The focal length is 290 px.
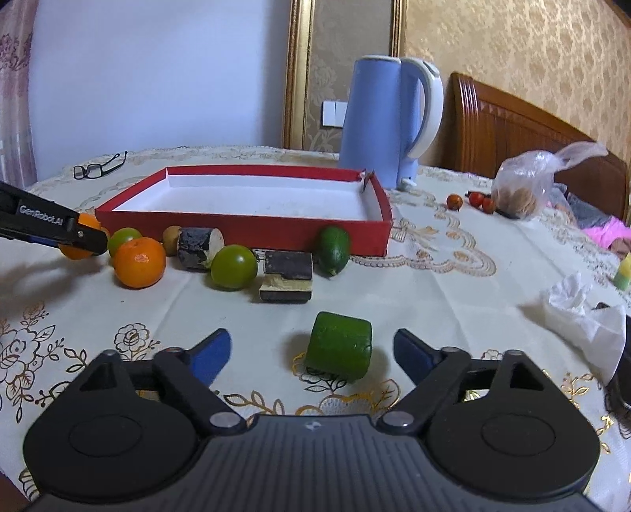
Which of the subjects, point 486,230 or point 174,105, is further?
point 174,105

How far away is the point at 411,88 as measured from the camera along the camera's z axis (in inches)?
15.94

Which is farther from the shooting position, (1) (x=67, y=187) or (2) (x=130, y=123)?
(2) (x=130, y=123)

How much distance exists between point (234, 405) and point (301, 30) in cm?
105.5

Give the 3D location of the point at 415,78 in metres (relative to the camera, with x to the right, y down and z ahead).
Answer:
(0.171, -0.303, 0.396)

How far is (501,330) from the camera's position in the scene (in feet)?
0.62

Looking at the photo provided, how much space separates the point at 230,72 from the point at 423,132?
852 mm

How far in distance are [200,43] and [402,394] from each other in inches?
47.82

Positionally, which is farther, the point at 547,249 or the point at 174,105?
the point at 174,105

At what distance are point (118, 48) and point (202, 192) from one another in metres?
1.04

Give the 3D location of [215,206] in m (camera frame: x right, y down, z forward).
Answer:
(-0.123, -0.071, 0.357)

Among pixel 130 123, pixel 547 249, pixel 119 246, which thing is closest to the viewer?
pixel 119 246

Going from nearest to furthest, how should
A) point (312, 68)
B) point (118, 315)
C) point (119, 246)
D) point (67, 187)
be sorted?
point (118, 315), point (119, 246), point (67, 187), point (312, 68)

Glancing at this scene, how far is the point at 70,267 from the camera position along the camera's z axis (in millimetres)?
221

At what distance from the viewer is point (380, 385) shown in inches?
5.88

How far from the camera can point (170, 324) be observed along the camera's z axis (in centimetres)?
17.8

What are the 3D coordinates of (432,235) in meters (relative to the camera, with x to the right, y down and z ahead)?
(0.143, -0.033, 0.331)

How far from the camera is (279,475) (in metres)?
0.04

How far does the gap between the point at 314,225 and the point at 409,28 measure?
1.10m

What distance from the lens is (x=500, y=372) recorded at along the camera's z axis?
0.227ft

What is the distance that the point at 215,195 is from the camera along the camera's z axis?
394 mm

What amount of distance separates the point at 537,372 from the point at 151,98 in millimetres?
1277

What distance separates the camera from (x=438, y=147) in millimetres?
1042
